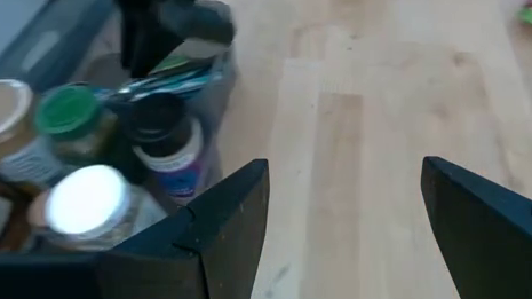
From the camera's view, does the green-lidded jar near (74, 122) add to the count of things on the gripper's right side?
no

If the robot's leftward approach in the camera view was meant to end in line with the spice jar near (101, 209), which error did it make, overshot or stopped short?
stopped short

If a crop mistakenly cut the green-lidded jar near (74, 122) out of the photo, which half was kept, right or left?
right

